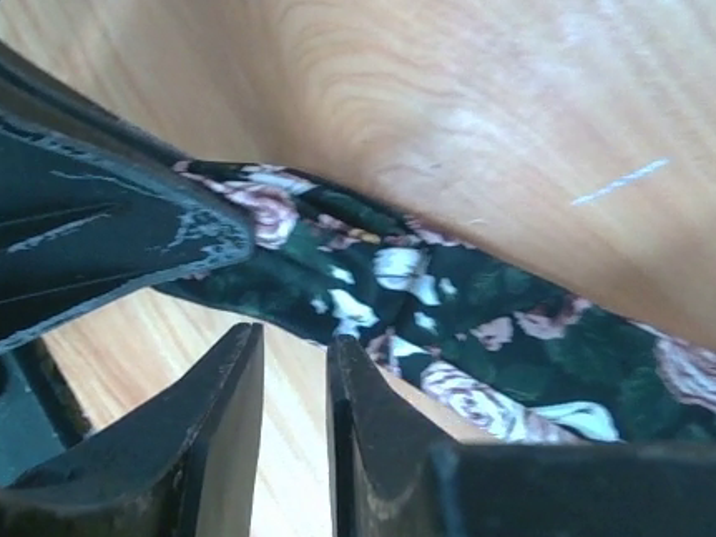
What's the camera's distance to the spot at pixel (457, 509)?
About 3.3 cm.
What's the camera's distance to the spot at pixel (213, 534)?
About 8.7 cm.
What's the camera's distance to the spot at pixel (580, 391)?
About 17.1 cm.
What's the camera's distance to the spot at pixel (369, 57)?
About 18.9 cm.
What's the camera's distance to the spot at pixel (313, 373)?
About 22.1 cm.
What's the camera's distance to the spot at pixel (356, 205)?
About 19.0 cm.
